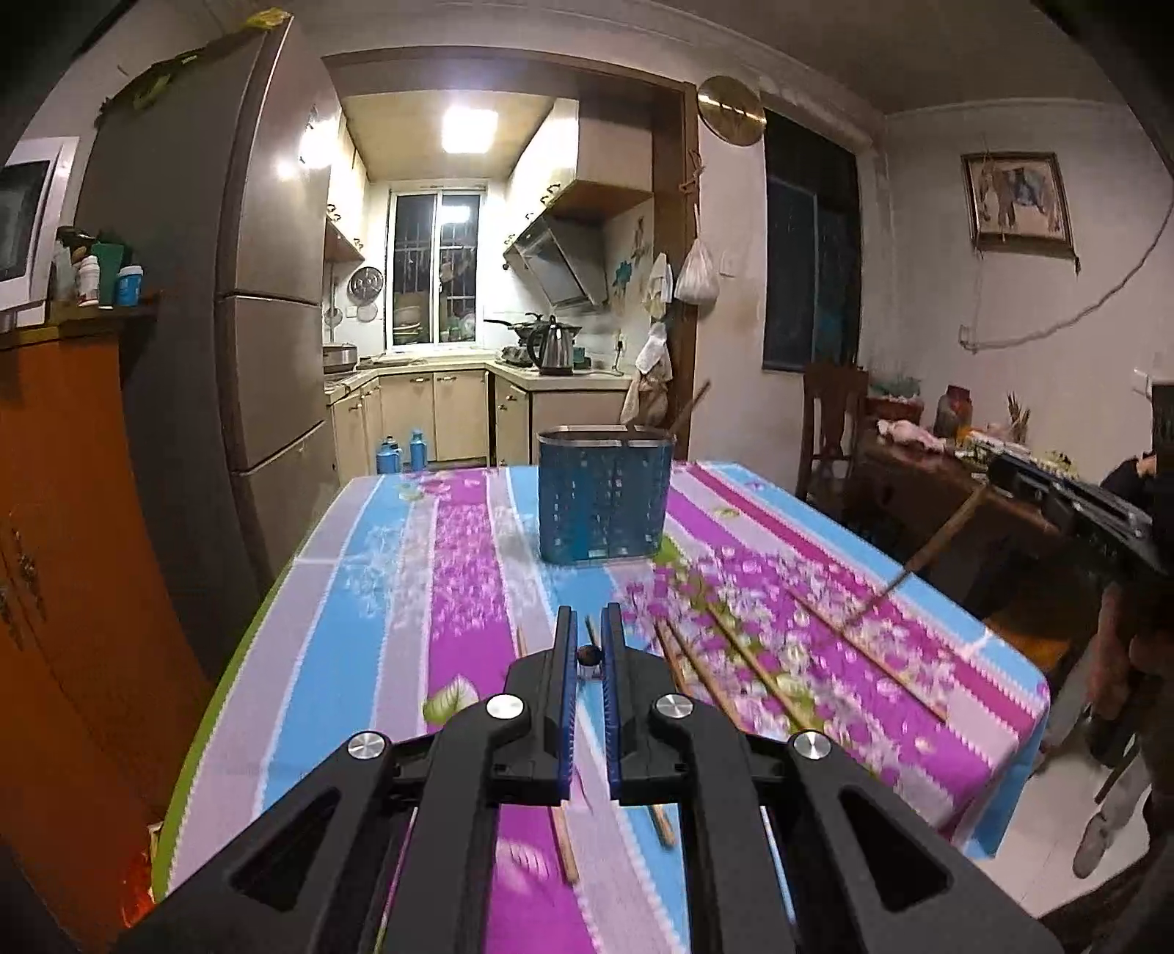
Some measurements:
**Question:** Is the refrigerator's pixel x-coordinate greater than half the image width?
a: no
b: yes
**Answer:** a

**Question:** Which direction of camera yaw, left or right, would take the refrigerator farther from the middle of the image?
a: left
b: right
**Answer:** b

